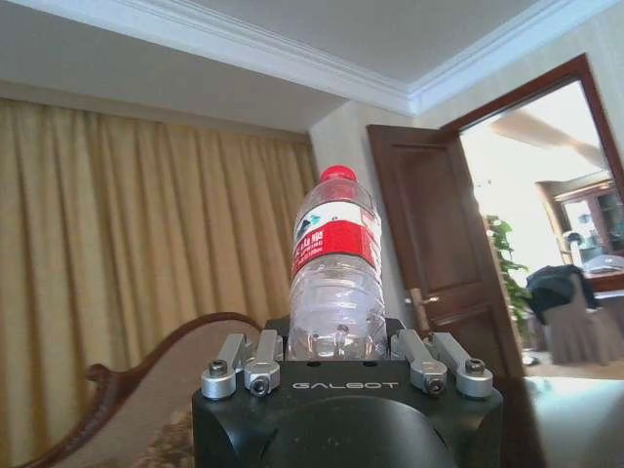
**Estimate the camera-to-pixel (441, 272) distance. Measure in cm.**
approx. 233 cm

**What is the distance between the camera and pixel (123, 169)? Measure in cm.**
approx. 226 cm

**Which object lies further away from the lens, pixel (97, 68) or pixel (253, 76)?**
pixel (253, 76)

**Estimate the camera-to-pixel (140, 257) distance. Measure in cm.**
approx. 220 cm

